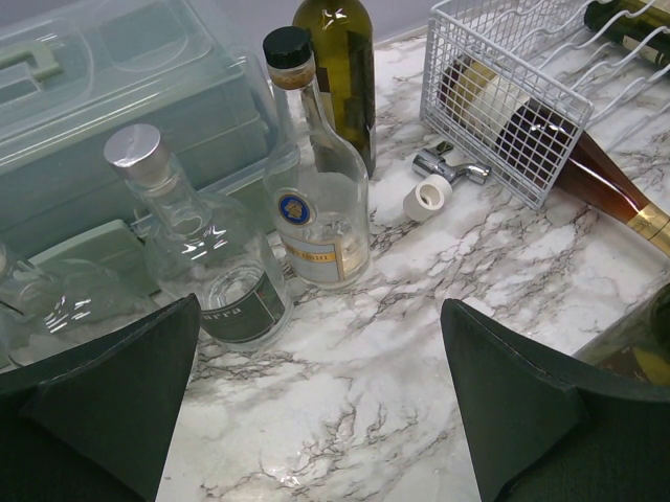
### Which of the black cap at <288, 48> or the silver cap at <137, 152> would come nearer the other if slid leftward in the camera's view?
The black cap.

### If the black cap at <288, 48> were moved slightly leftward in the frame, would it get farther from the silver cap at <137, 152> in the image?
No.

